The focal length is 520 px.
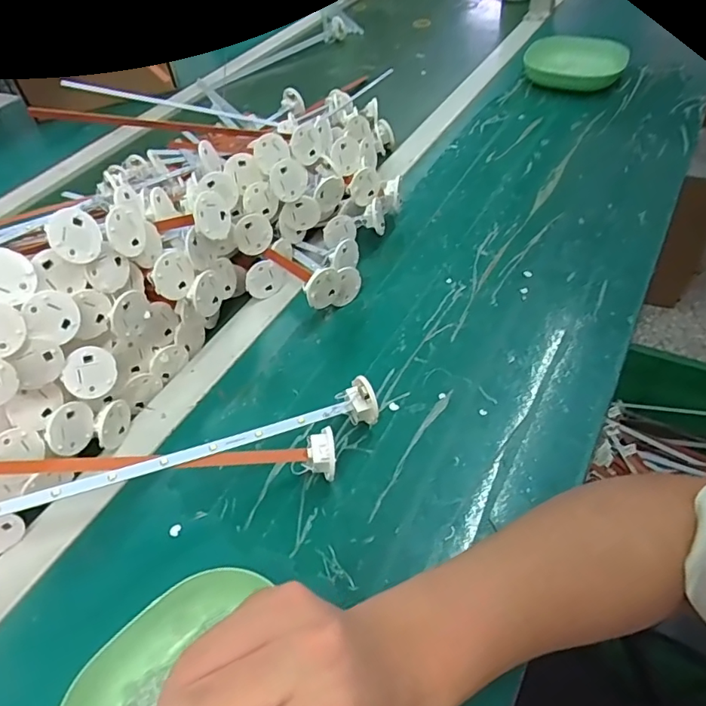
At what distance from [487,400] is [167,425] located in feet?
0.865

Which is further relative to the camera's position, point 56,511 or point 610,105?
point 610,105

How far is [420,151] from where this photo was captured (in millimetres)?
658

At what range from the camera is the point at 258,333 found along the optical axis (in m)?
0.495

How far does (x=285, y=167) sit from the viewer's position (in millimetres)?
488

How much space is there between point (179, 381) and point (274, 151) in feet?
0.770

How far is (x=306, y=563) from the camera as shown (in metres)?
0.352

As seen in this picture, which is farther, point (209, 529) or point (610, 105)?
point (610, 105)

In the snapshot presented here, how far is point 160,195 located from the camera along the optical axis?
467 millimetres

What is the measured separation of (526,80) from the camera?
74.6 cm

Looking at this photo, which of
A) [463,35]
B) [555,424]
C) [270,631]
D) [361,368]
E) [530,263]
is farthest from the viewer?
[463,35]

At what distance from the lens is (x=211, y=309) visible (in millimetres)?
451

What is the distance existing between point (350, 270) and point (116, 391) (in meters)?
0.228

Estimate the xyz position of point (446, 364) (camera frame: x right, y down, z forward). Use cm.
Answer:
(8.1, 1.0, 45.2)

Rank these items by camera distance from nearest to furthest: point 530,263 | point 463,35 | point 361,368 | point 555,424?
point 555,424 < point 361,368 < point 530,263 < point 463,35

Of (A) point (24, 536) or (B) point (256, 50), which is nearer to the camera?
(A) point (24, 536)

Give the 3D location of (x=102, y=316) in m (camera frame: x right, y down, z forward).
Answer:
(-0.193, -0.028, 0.403)

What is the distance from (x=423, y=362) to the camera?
17.88 inches

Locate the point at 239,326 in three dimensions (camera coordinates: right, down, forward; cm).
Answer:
(-10.8, -2.5, 49.8)

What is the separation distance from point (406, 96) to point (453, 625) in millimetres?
745

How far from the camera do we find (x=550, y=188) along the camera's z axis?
588 mm

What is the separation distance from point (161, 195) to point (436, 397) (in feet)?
0.987

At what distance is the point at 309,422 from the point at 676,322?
1.216 metres
